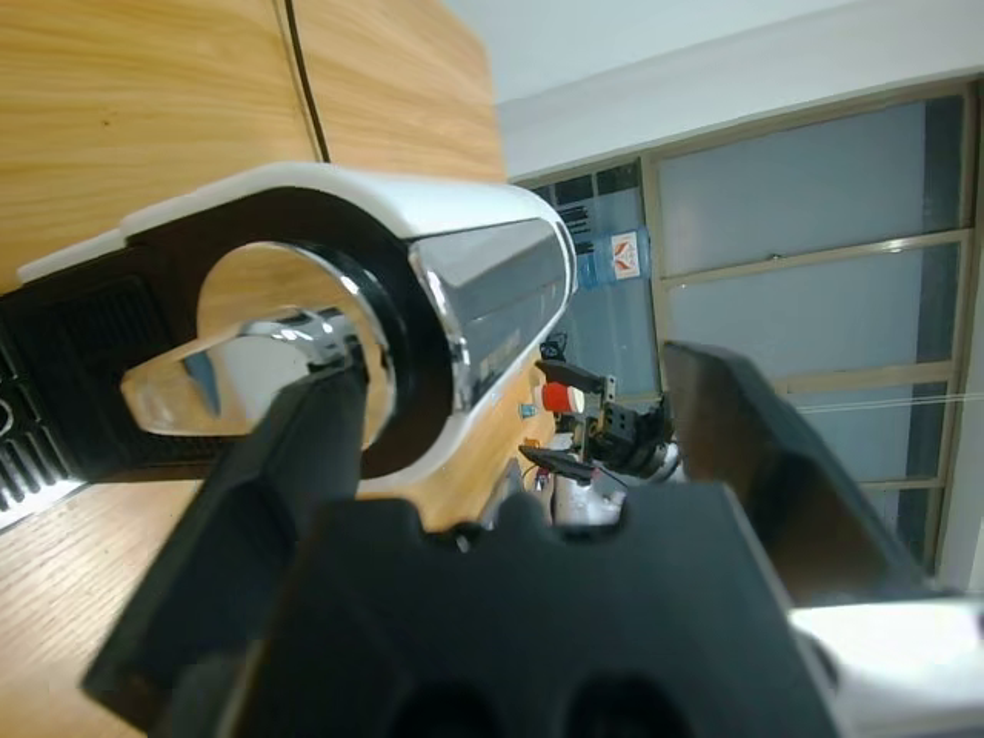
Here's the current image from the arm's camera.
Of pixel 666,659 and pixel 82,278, pixel 82,278 is lower.
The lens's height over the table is 27 cm.
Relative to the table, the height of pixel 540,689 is 25 cm.
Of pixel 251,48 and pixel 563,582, pixel 251,48 is lower.
